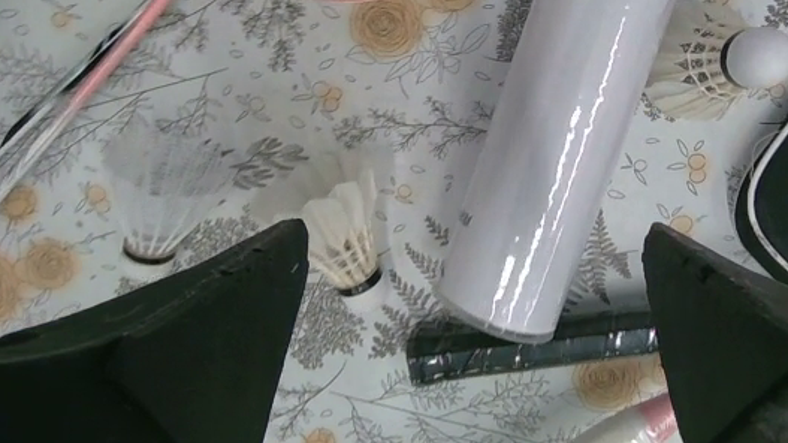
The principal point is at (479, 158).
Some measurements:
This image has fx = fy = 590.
how far away is the shuttlecock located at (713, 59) from the gripper's fingertips in x, y and z? use metres and camera axes x forward, y right, z up, measuring from the fingertips. Answer: (0.117, 0.109, 0.065)
